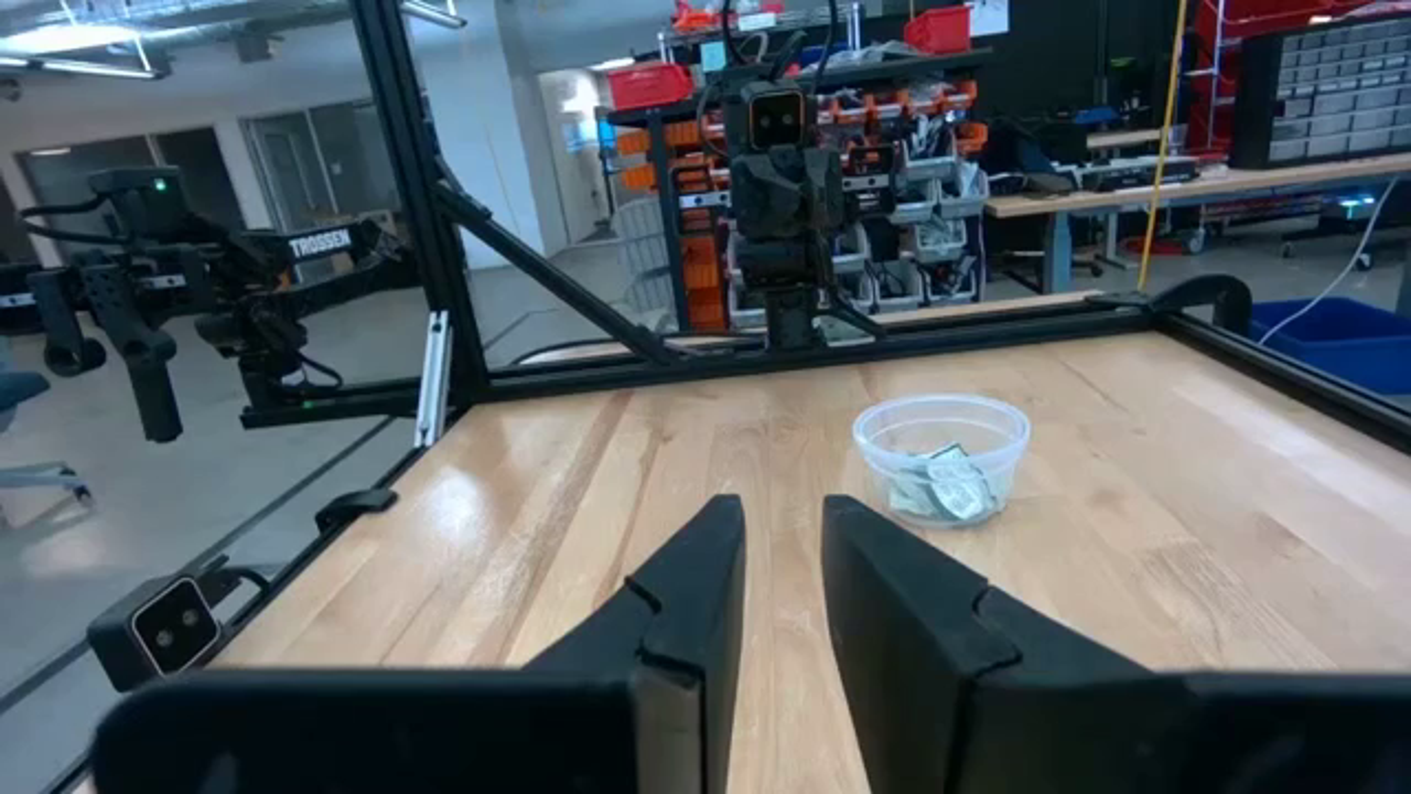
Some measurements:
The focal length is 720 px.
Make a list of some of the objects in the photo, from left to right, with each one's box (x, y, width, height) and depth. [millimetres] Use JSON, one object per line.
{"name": "wooden workbench", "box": [216, 333, 1195, 461], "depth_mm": 423}
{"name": "red plastic bin", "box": [608, 64, 86, 46], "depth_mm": 2261}
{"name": "clear plastic bowl", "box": [853, 395, 179, 132], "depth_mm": 424}
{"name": "crumpled plastic packet", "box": [888, 443, 111, 80], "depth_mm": 420}
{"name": "wooden workbench", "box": [985, 154, 426, 139], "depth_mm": 2026}
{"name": "blue plastic bin", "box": [1250, 298, 161, 97], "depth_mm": 2255}

